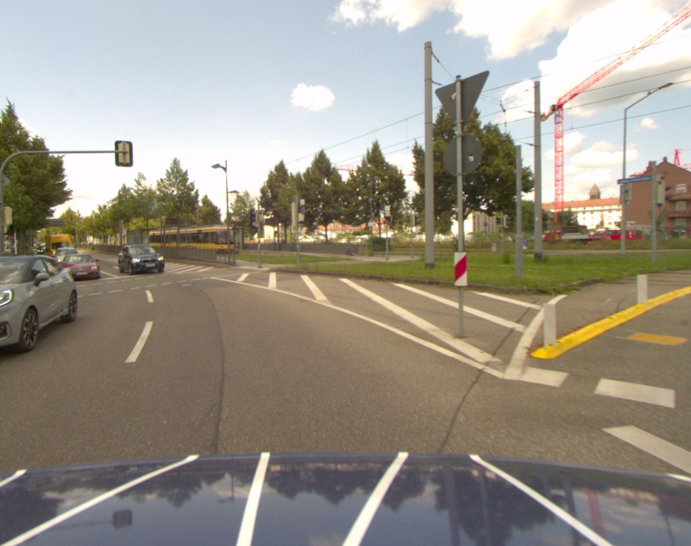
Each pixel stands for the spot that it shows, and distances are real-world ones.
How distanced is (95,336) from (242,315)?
10.2ft

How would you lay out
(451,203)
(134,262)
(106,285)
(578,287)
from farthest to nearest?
(451,203) > (134,262) > (106,285) > (578,287)

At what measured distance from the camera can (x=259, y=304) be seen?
10.4 metres

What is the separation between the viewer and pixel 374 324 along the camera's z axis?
7.82 metres

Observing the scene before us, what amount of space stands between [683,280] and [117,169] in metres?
18.8

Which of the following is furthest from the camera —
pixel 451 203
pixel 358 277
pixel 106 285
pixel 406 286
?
pixel 451 203

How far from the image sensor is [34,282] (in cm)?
598

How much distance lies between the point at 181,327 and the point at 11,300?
3.14 m

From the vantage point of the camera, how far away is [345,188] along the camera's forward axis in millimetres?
47532

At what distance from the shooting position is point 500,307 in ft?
30.9

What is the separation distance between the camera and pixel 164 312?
31.5ft

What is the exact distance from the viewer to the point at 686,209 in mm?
77949

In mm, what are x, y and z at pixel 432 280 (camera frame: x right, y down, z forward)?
(2400, 205, 12890)

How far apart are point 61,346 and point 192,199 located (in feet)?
92.5

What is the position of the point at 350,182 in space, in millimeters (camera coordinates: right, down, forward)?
(69, -10160, 45978)

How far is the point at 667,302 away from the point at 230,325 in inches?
339

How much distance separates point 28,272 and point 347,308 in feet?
21.3

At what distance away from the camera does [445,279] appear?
12993 mm

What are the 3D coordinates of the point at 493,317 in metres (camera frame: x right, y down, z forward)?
(2.62, 0.81, 8.40)

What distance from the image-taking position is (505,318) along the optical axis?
8332mm

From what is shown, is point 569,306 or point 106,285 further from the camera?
point 106,285

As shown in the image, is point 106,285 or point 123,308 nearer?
point 123,308

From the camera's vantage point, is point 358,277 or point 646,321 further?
point 358,277
